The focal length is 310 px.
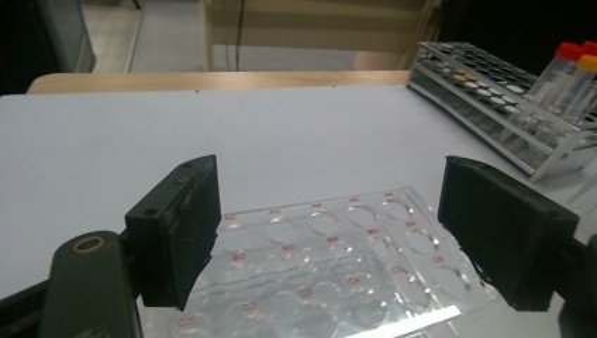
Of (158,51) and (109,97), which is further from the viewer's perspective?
(158,51)

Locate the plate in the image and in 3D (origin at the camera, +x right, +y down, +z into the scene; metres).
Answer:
(331, 268), at (0.016, 0.048, 0.146)

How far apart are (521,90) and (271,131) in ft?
1.00

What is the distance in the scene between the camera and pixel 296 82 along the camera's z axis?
0.51 m

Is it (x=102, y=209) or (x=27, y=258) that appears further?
(x=102, y=209)

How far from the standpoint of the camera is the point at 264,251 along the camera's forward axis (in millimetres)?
147

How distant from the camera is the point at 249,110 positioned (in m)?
0.38

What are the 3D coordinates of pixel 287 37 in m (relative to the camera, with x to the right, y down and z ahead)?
(-0.053, -0.670, 1.552)

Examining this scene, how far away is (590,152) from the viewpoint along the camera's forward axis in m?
0.35

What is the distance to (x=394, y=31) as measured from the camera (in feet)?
5.51

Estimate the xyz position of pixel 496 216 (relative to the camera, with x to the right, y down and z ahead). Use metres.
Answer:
(0.053, 0.013, 0.081)

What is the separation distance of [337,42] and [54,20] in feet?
4.09

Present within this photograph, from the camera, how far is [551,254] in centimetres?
7.0

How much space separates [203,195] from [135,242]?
0.02 m

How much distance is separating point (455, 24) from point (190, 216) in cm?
161.2

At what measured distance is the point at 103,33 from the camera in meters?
2.30

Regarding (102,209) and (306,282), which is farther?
(102,209)

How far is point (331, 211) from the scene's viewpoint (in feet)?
0.56
